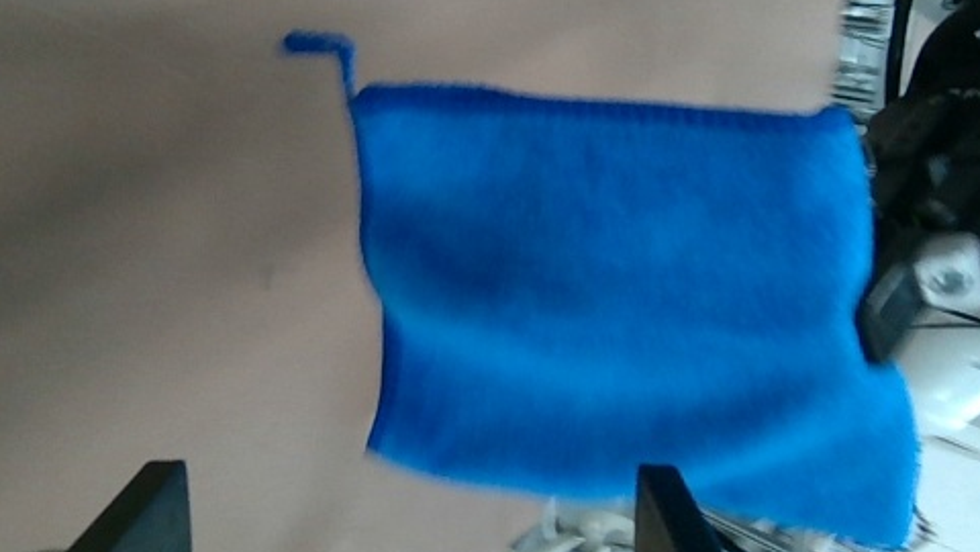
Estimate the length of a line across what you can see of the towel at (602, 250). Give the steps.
True size ≈ 11.1 cm
Opposite edges: (566, 497), (624, 103)
Size in the image = √((624 − 566)² + (497 − 103)²) = 398 px
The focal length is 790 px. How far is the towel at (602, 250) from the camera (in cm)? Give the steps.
Depth = focal length × true size / size in the image = 790 × 11.1 / 398 = 22.0 cm
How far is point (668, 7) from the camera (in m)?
0.92
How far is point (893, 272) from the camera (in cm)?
25.9
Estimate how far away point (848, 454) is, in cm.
21.2
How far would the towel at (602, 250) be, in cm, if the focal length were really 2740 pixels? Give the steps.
Depth = focal length × true size / size in the image = 2740 × 11.1 / 398 = 76.4 cm
